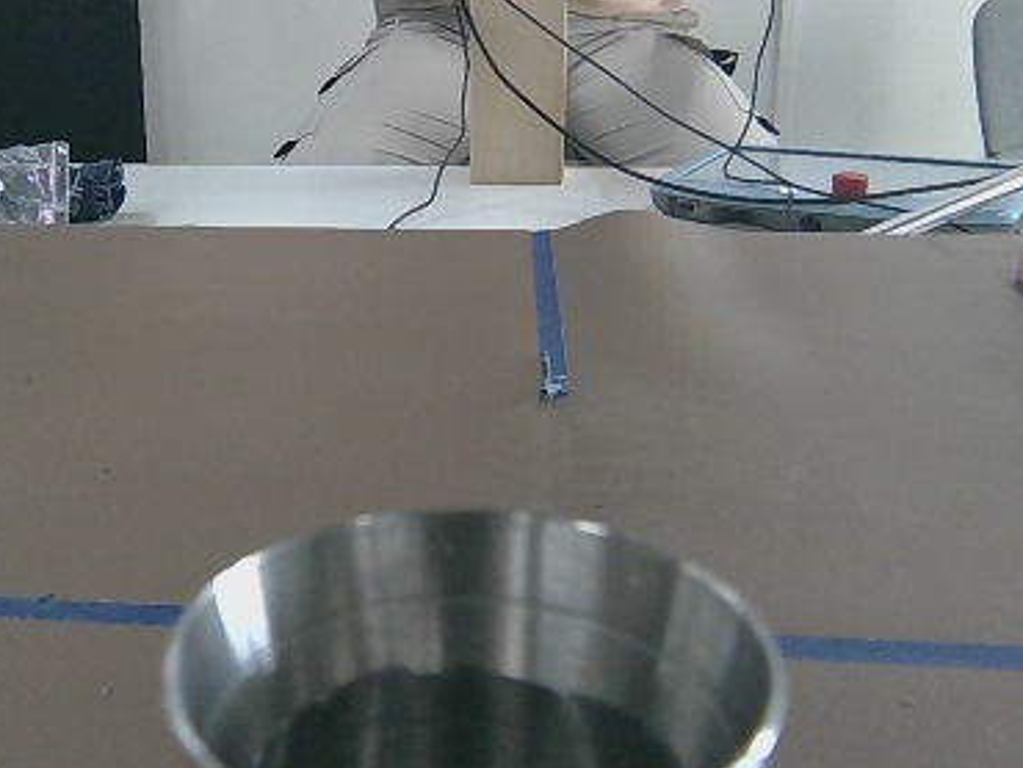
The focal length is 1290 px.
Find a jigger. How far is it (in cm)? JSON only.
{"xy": [443, 716], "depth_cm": 11.9}
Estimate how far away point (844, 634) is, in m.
0.312
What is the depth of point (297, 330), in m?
0.541
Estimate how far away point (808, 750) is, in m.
0.270
